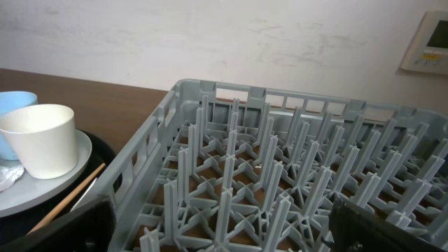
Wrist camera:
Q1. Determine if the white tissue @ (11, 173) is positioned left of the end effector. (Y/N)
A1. Y

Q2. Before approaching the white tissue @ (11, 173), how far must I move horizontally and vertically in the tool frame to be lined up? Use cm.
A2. left 29.5 centimetres; down 12.1 centimetres

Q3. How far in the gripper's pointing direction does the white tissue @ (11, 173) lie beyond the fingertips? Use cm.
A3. 18.4 centimetres

